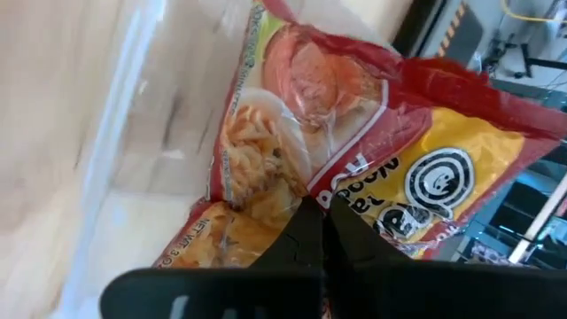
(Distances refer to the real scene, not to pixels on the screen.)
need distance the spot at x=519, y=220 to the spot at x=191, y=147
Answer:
roughly 2.822 m
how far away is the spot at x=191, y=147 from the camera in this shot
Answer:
Its depth is about 0.163 m.
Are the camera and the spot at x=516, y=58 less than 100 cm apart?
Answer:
No.
